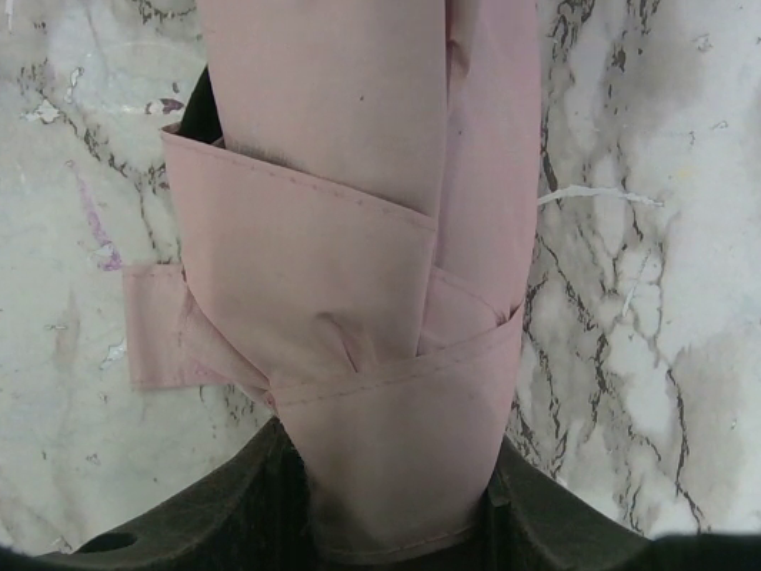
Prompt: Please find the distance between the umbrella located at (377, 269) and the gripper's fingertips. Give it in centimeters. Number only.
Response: 6.6

